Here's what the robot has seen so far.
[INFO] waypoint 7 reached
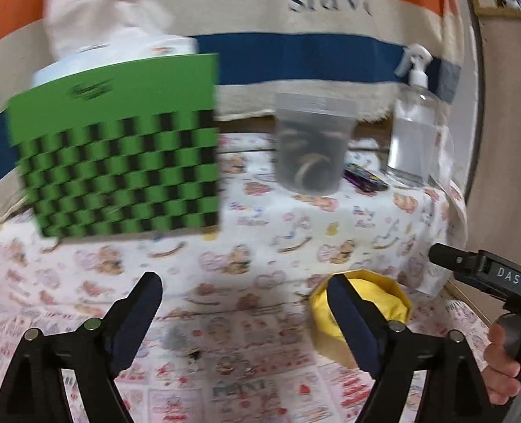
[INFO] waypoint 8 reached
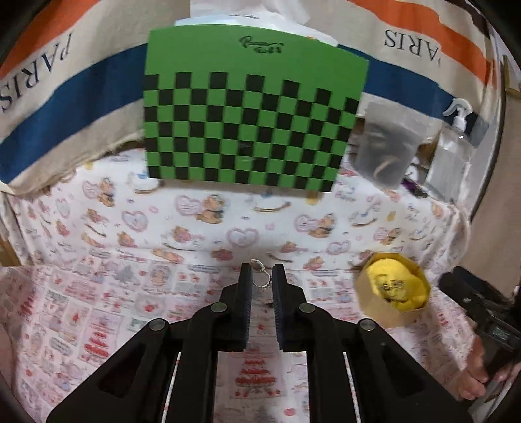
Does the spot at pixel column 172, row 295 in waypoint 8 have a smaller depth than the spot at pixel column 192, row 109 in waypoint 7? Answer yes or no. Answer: No.
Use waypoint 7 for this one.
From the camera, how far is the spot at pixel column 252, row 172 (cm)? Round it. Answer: 30
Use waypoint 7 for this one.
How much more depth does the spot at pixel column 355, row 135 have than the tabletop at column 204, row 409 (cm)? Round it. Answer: 19
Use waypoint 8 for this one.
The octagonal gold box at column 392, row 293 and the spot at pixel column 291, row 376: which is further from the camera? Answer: octagonal gold box at column 392, row 293
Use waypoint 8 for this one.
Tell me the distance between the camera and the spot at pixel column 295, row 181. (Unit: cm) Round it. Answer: 17
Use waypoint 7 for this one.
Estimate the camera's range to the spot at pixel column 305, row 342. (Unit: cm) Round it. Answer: 24
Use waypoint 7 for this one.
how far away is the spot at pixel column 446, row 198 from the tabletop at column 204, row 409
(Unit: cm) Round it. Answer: 41
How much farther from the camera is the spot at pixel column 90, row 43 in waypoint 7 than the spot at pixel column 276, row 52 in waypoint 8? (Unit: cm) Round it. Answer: 4
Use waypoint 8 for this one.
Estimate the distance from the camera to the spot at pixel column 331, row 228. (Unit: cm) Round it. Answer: 24
